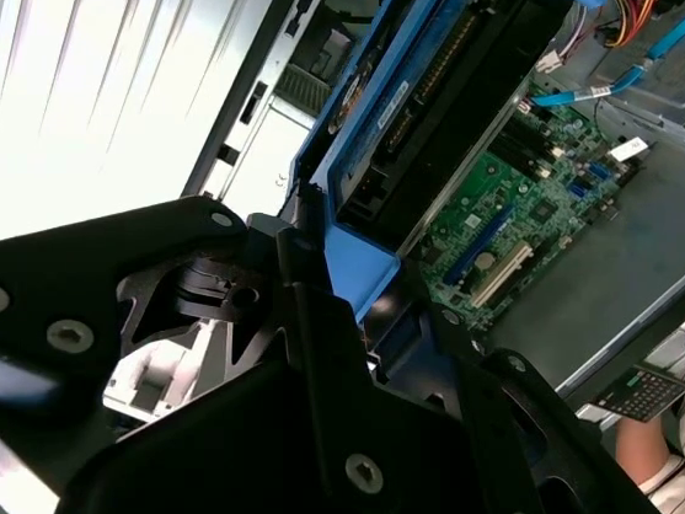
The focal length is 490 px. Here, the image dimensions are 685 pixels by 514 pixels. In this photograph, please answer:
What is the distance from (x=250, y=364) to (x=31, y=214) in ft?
1.676

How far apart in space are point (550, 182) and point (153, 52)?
38.6 cm

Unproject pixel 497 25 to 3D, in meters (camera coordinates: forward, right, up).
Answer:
(0.123, 0.038, 0.057)

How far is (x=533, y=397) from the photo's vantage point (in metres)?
0.113

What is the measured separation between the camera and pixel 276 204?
1.073ft

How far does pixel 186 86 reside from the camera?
0.440 metres

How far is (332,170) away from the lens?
16.1cm

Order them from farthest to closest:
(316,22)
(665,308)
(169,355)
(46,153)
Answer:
(169,355), (46,153), (665,308), (316,22)

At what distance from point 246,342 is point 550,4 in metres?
0.108

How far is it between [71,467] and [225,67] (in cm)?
42.8

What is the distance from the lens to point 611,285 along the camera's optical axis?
43.2 cm

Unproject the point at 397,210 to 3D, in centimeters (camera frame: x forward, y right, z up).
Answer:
(13.9, 1.6, 1.3)

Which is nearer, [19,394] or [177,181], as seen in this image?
[19,394]

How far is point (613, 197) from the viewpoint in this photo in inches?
19.01

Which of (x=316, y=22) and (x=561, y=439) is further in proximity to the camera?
(x=316, y=22)

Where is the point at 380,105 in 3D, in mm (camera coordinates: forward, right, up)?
(149, 11, 46)

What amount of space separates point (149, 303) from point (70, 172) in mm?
454

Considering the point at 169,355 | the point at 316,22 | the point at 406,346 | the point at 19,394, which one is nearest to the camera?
the point at 19,394

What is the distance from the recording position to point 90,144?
1.517 feet

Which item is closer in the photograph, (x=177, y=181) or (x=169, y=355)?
(x=177, y=181)

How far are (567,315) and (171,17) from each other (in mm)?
444

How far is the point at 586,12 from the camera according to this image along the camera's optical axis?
1.294 ft

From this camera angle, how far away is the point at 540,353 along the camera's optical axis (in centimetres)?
46.6
